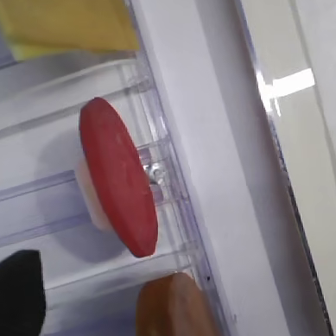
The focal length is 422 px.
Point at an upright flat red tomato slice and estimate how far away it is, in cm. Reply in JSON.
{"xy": [117, 188], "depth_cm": 19.1}
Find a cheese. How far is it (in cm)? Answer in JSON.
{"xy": [57, 22], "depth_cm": 19.7}
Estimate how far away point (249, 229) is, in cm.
26.2
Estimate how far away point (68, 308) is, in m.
0.276
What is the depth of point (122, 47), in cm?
23.7
